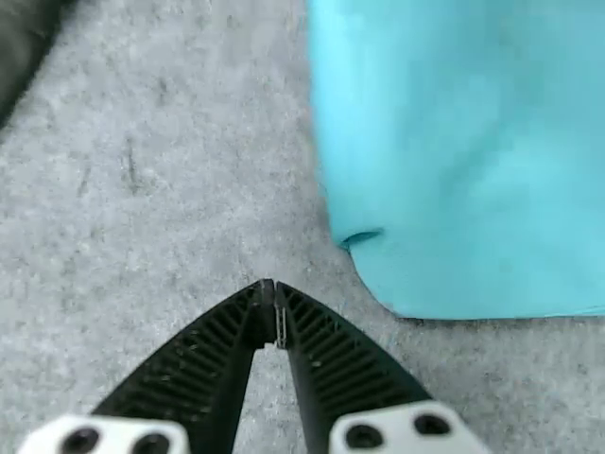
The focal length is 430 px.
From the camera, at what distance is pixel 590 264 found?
0.573 feet

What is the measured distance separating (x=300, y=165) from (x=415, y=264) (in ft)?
0.198

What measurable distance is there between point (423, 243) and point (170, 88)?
0.117 metres

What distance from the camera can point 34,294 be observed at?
0.163 meters

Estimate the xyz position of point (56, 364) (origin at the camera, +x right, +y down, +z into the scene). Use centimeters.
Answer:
(-8.8, 5.3, 16.2)

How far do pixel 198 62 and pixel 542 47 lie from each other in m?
0.140

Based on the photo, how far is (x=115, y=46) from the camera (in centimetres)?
16.9

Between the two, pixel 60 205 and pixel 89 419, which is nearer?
pixel 89 419

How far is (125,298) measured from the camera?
0.165 meters

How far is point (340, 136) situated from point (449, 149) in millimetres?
45

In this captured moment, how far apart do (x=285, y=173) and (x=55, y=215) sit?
89mm

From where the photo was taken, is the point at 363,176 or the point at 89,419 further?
the point at 363,176

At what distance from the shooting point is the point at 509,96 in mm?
176

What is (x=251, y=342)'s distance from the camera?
0.112 meters

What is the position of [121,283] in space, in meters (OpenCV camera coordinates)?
(-0.065, 0.024, 0.165)

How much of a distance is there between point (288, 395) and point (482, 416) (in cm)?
7.8

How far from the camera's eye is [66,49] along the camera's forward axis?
168 millimetres

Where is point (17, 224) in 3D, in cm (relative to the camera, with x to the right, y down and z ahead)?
(-10.4, 0.1, 16.4)

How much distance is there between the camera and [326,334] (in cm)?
10.3

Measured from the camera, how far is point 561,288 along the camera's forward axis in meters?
0.173

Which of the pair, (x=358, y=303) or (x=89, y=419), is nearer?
(x=89, y=419)
